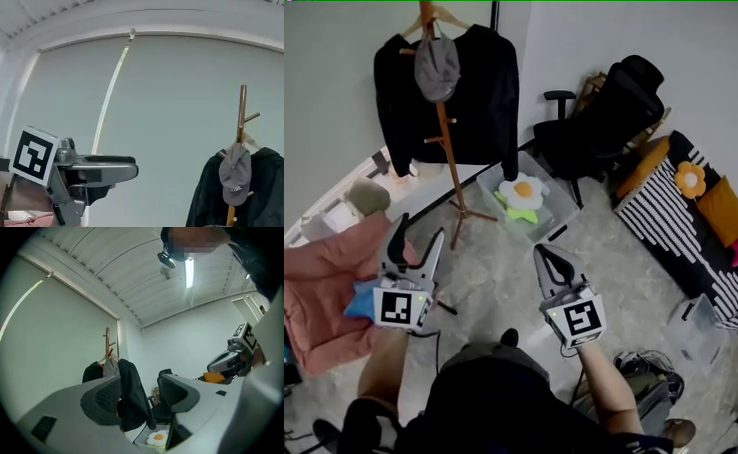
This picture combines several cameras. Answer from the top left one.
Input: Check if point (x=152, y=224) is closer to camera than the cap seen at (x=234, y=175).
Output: Nope.
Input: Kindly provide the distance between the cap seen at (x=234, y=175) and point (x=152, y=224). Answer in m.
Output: 0.865m.
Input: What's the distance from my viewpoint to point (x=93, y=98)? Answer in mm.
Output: 1650mm.
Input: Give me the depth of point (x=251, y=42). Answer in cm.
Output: 125.5cm.
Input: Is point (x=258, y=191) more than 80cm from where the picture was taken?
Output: Nope.
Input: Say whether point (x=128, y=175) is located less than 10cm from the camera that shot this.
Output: Nope.
